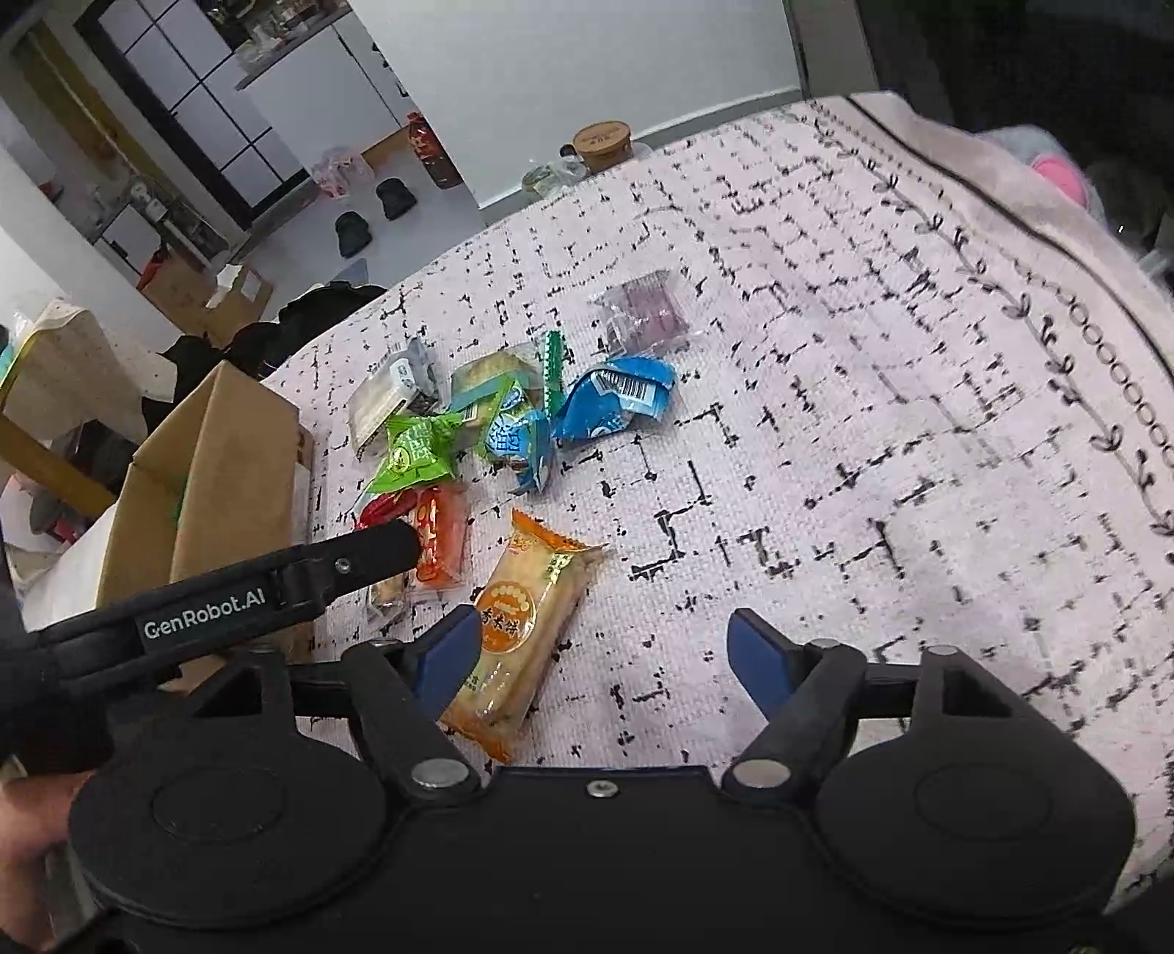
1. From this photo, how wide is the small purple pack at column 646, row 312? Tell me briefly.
Best guess: 3.9cm.
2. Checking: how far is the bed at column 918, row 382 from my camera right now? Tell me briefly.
21.2cm or so.
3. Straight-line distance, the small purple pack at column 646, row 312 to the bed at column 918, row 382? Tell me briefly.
They're about 13.5cm apart.
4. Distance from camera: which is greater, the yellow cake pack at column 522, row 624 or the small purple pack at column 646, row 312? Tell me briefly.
The small purple pack.
